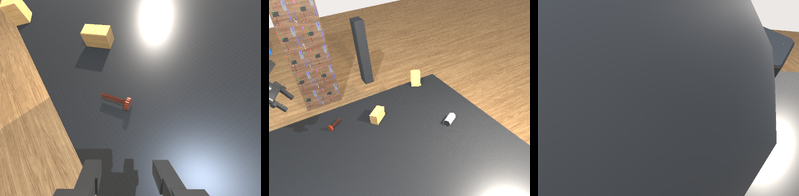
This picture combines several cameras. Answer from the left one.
| the block seen at (97, 36) range from camera | 404 mm |
| est. distance the bolt seen at (125, 103) to the block seen at (97, 36) | 201 mm |
| farther target (point (215, 173), point (48, 115)) | point (48, 115) |
